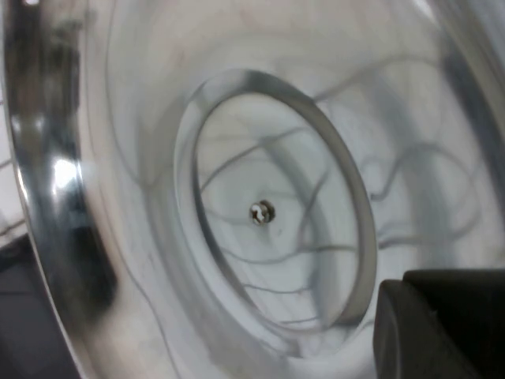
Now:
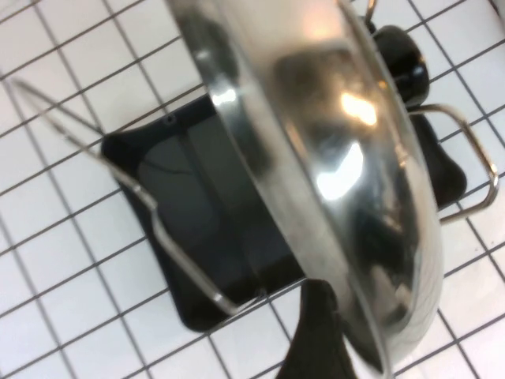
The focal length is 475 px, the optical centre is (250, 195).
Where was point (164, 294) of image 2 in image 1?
out of view
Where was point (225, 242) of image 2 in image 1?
out of view
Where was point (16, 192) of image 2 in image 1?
out of view
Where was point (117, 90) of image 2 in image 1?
out of view
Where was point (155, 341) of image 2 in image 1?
out of view
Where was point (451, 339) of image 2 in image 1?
out of view
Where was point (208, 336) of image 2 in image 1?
out of view
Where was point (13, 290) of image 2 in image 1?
out of view
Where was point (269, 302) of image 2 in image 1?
out of view
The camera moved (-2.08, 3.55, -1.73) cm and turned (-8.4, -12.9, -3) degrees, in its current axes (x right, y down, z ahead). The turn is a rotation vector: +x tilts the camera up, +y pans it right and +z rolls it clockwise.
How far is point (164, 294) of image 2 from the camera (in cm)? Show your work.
Same point in image 1: out of view, so can't triangulate
Estimated depth ≈ 33.7 cm
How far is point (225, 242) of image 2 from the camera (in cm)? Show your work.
Same point in image 1: out of view, so can't triangulate
Estimated depth ≈ 34.0 cm
